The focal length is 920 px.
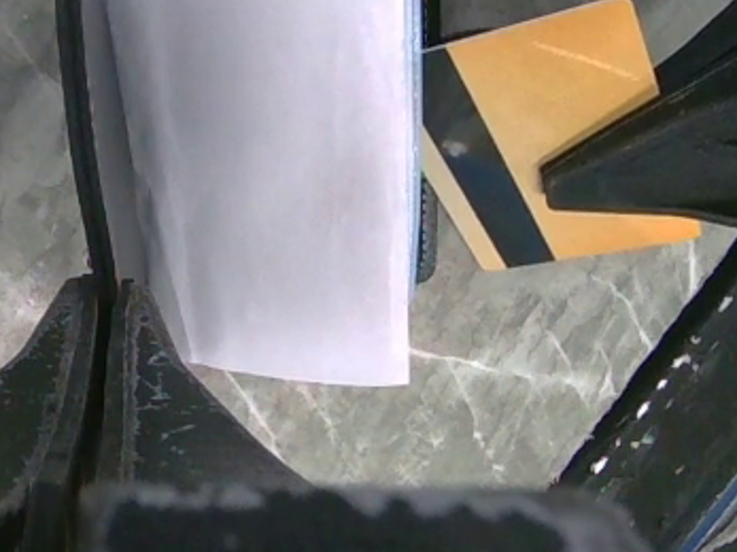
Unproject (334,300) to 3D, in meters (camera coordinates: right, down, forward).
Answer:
(-0.008, 0.005, 0.208)

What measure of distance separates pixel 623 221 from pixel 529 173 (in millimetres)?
27

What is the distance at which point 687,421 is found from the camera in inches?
13.27

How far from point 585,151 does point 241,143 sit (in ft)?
0.254

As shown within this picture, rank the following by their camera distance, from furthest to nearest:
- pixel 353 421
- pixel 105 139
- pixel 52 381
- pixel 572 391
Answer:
1. pixel 572 391
2. pixel 353 421
3. pixel 105 139
4. pixel 52 381

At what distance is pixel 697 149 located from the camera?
0.207 meters

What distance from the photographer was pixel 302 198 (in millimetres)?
197

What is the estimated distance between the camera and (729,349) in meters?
0.331

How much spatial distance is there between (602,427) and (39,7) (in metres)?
0.225

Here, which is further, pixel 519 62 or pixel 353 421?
pixel 353 421

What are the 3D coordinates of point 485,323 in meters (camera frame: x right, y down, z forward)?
(0.032, 0.013, 0.280)

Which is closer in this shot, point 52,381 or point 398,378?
point 52,381

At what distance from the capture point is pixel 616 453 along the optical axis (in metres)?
0.329

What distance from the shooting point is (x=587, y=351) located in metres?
0.304

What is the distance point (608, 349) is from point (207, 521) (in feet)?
0.935

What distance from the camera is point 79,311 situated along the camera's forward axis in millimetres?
120

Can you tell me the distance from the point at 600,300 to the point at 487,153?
3.67 inches

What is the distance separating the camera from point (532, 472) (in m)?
0.315

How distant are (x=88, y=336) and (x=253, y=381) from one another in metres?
0.142

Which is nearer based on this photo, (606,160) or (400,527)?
(400,527)

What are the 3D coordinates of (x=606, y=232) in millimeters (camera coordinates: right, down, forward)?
(55, -11, 238)

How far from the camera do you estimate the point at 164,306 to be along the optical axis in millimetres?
208

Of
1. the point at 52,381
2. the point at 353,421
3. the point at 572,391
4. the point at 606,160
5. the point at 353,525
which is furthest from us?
the point at 572,391
